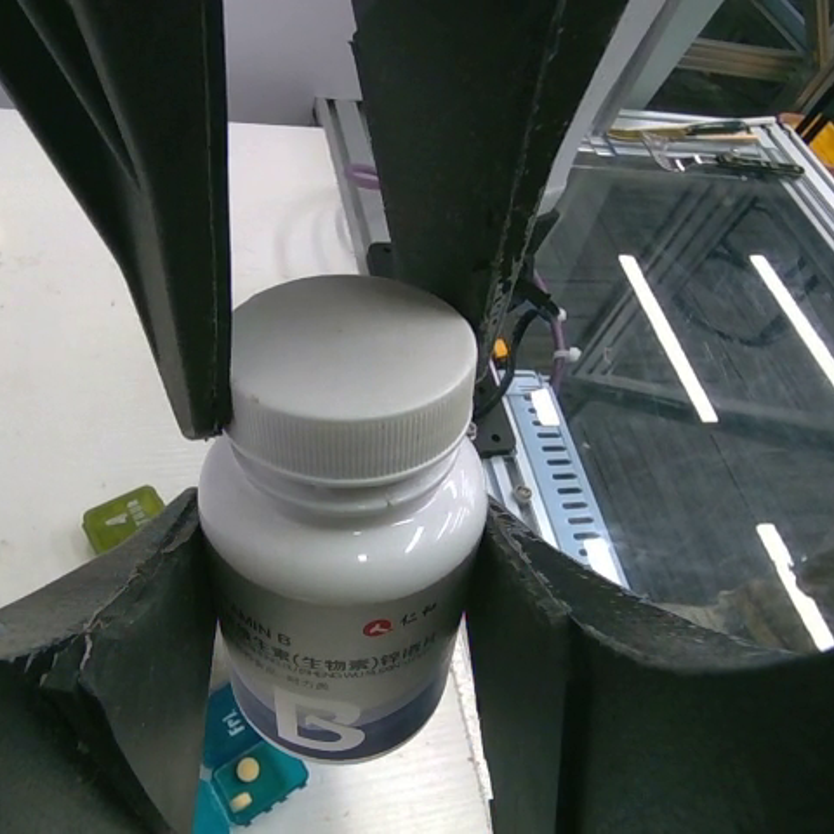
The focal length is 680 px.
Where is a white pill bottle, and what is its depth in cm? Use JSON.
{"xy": [341, 496], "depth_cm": 9.6}
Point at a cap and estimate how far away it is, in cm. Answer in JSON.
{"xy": [353, 365], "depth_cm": 9.6}
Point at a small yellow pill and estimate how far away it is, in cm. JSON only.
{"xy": [249, 765], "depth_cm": 31.6}
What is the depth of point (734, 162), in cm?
73.3
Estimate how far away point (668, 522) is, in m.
0.46
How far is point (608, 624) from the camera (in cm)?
7.7
